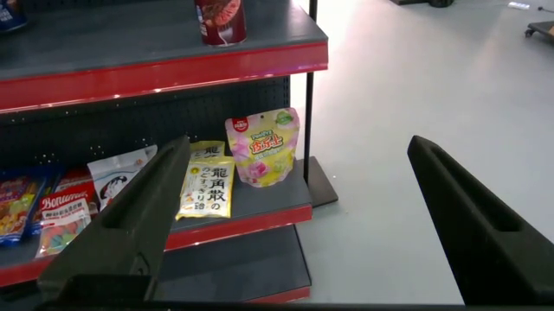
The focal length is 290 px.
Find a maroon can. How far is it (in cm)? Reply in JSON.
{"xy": [220, 13], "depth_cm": 36.5}
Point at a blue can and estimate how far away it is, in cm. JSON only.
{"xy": [18, 17], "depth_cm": 46.1}
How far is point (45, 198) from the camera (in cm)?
69.9
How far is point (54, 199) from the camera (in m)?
0.689
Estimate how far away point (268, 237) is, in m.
1.091
